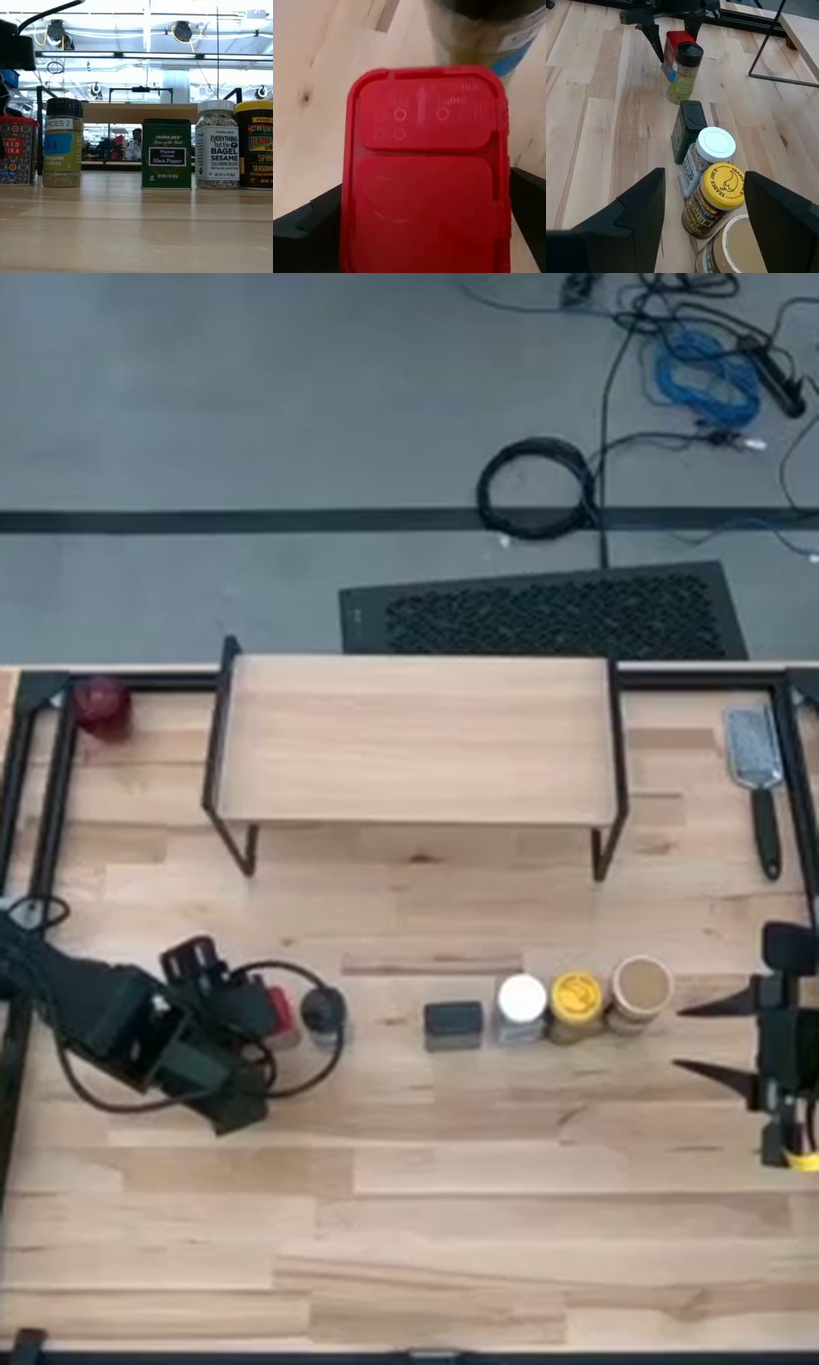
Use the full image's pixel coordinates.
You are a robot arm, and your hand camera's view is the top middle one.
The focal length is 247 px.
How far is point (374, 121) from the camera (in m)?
0.08
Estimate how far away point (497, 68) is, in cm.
9.8
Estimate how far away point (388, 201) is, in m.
0.07
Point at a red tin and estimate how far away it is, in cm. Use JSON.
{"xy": [424, 174], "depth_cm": 7.2}
